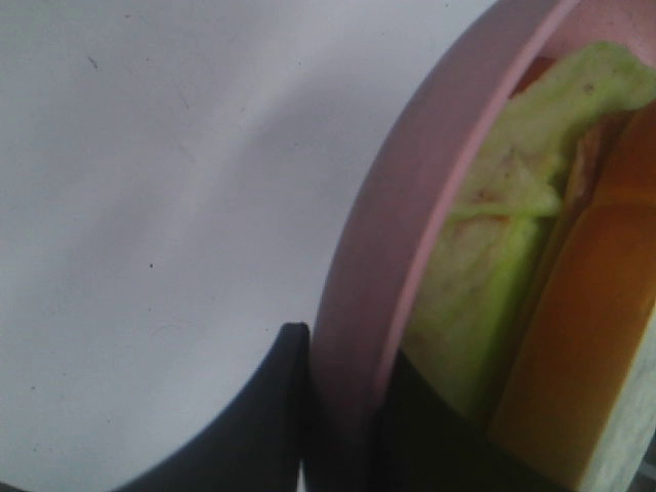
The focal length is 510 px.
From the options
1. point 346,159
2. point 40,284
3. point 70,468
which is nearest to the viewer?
point 40,284

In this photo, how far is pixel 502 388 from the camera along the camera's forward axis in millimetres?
112

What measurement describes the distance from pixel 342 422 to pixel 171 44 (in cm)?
21.4

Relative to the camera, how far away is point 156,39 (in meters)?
0.240

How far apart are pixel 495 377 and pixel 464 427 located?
0.134 feet

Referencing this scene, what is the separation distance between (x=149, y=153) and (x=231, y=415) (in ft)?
0.639

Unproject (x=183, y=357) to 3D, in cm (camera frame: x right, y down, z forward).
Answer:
(-7.8, 7.1, 28.1)

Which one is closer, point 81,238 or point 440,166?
point 440,166

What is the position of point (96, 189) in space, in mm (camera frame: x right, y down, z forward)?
(-105, -17, 236)

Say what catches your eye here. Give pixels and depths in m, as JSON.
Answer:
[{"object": "pink plate", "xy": [396, 247], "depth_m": 0.077}, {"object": "sandwich", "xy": [511, 267], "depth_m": 0.111}]

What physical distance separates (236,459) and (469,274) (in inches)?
2.54

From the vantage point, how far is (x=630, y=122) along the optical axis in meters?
0.110

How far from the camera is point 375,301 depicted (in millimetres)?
79

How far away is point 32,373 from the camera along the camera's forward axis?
23.3 cm

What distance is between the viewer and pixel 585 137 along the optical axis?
0.110 m

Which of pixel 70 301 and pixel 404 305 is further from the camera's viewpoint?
pixel 70 301

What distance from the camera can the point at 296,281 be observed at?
12.64 inches

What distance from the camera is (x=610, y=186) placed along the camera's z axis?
106mm
